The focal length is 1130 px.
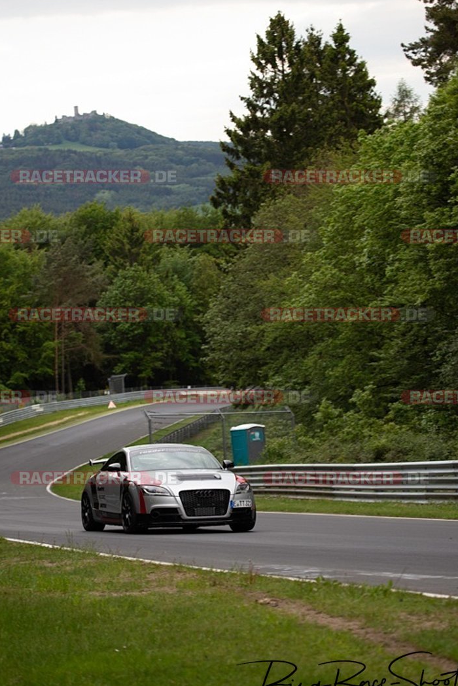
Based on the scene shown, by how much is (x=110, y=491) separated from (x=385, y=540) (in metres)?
5.22

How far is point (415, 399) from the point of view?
37930mm

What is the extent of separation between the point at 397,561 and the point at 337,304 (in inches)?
1318

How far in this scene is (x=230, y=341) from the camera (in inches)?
2206

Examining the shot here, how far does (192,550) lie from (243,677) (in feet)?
27.5

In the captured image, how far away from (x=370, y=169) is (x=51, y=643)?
37.1m

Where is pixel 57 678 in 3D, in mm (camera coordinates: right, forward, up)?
(-993, 6574, -1947)

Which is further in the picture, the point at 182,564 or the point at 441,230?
the point at 441,230

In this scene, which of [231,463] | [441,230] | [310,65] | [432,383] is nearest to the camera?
[231,463]

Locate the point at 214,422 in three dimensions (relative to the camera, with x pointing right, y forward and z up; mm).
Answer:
(-789, 60576, -4241)

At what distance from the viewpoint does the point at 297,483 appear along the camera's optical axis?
1128 inches

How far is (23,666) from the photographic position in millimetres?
7015

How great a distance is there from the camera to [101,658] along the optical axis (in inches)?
275

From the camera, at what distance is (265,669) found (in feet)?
20.9

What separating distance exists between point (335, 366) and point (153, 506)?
1177 inches

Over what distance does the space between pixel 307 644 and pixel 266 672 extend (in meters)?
0.72

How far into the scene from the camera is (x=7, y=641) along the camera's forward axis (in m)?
7.86

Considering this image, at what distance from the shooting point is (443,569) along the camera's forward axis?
446 inches

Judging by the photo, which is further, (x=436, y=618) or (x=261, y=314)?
(x=261, y=314)

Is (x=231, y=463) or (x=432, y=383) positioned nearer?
(x=231, y=463)

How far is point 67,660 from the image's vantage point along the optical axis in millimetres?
7058

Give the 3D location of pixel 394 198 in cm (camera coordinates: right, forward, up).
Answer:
(586, 4002, 513)

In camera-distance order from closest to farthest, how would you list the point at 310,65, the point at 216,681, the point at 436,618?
the point at 216,681
the point at 436,618
the point at 310,65
